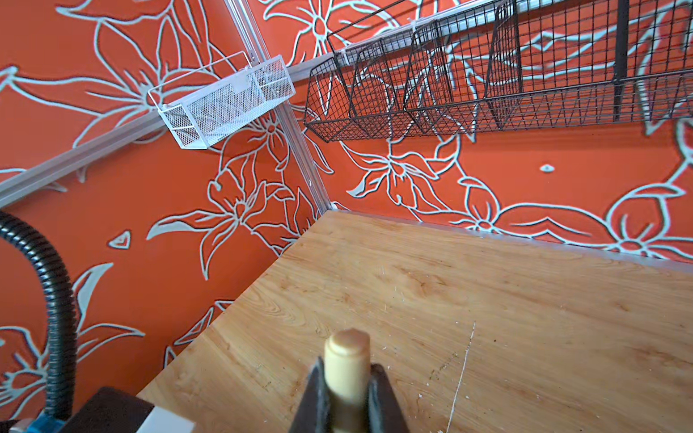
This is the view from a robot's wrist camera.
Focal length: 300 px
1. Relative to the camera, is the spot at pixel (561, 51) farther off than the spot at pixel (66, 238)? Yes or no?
no
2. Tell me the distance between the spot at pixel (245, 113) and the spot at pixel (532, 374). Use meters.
about 0.662 m
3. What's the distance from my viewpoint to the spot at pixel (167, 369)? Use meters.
about 0.656 m
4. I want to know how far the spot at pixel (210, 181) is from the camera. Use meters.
about 0.737 m
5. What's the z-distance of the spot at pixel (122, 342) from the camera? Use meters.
about 0.641 m
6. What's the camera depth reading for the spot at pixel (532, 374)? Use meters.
about 0.399 m
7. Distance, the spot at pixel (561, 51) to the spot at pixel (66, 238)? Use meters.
about 0.865 m
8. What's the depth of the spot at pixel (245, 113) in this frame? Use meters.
about 0.645 m
